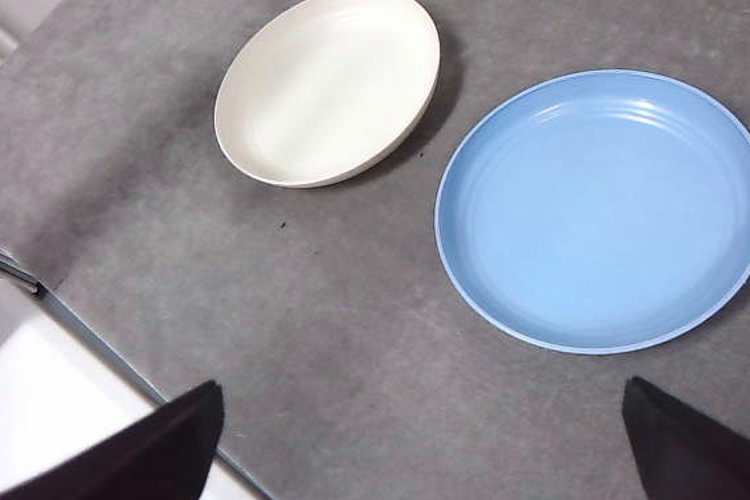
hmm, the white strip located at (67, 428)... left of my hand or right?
left

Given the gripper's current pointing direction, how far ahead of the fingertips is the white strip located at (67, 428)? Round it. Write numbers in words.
eleven inches

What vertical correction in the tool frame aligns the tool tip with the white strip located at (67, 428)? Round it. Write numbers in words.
down eight inches

